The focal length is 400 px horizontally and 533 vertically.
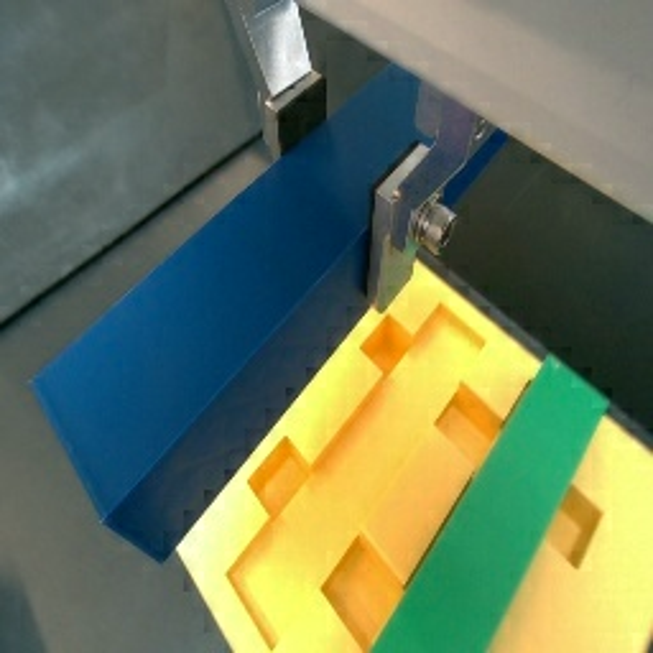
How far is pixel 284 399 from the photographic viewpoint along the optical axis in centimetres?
13.1

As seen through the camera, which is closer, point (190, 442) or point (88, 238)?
point (190, 442)

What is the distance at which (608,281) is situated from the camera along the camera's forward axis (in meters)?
0.275

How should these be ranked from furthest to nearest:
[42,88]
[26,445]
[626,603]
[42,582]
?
[42,88]
[26,445]
[42,582]
[626,603]

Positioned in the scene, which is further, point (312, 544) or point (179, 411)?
point (312, 544)

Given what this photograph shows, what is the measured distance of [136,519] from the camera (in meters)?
0.098

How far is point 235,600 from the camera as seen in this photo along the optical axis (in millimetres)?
212

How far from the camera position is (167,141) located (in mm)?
440

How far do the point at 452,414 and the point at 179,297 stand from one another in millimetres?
223

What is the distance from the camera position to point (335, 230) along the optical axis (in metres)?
0.124

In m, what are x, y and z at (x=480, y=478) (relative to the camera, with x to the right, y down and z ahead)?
(0.085, 0.060, 0.209)

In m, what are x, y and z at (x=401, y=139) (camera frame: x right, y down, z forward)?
(0.029, -0.050, 0.142)

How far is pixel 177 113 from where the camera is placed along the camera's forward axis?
17.54 inches

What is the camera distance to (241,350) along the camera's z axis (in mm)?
106

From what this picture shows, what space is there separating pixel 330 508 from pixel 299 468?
3.0 cm

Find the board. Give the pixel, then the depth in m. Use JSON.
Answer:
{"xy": [320, 488], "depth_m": 0.247}

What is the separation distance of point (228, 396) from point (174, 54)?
44.1 cm

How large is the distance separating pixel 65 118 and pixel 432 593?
0.449 metres
